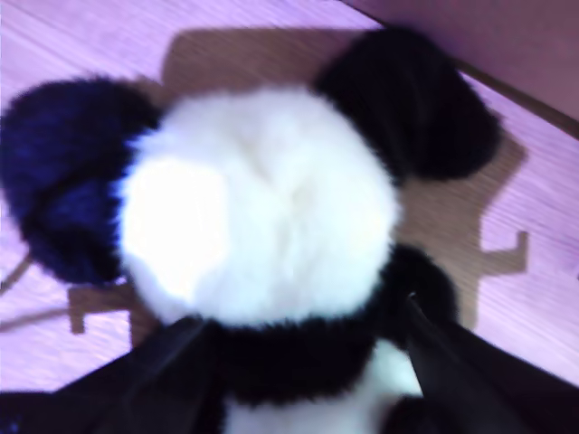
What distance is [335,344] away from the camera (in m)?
0.122

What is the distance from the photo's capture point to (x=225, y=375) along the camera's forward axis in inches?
4.78

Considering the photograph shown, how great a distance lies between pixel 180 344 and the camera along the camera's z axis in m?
0.101

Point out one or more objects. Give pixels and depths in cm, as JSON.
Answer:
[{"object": "panda toy", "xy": [258, 204], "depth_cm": 10.6}]

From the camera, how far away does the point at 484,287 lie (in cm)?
19.2

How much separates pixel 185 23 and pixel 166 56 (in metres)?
0.015

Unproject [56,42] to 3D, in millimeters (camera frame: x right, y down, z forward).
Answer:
(-96, -72, 161)

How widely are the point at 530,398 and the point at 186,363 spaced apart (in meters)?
0.076

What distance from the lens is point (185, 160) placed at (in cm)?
10.6

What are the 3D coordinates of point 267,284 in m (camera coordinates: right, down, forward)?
(-0.009, 0.016, 0.111)

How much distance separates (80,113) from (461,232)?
159 millimetres

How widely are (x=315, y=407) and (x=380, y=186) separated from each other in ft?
0.225

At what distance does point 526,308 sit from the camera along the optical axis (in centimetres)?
19.5

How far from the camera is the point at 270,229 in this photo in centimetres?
10.8

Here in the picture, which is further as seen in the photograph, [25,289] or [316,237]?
[25,289]

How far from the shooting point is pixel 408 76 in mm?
149

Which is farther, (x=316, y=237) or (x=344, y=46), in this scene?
(x=344, y=46)

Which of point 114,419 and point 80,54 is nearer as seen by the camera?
point 114,419
